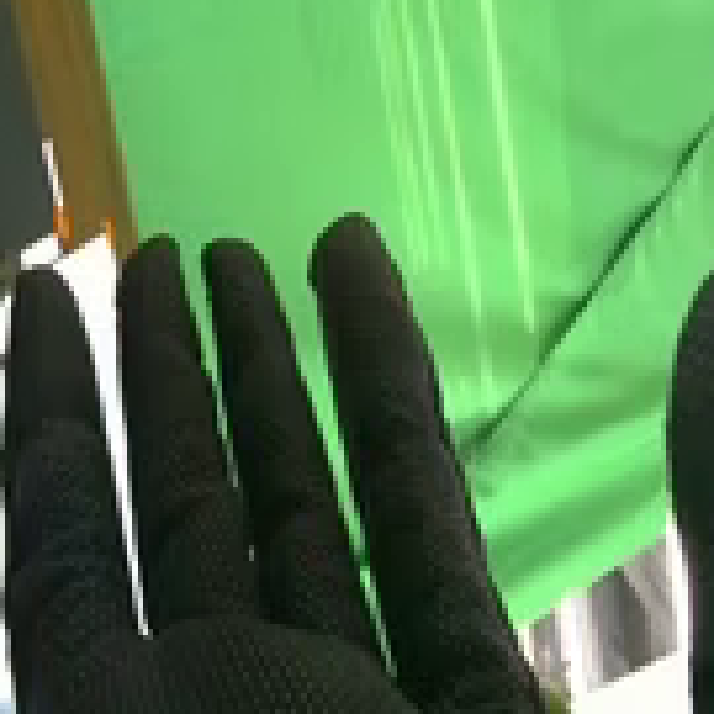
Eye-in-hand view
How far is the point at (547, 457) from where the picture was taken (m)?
1.418 m
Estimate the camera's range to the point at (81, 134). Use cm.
42.0 cm
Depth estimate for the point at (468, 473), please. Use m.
1.426 m
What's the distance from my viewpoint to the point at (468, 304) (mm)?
1384 mm
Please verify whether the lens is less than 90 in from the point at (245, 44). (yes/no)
yes
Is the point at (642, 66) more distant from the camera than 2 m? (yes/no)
no
